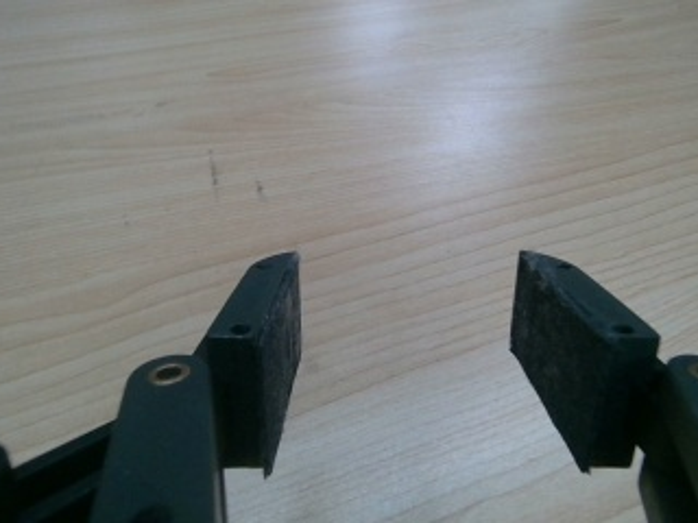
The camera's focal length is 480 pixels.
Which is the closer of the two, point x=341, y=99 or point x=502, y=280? point x=502, y=280
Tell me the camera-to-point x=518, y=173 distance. 0.248 m
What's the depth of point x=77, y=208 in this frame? 0.224 m
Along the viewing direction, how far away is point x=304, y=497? 0.145 m
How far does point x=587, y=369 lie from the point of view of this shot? 0.075 m
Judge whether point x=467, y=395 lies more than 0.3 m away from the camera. no
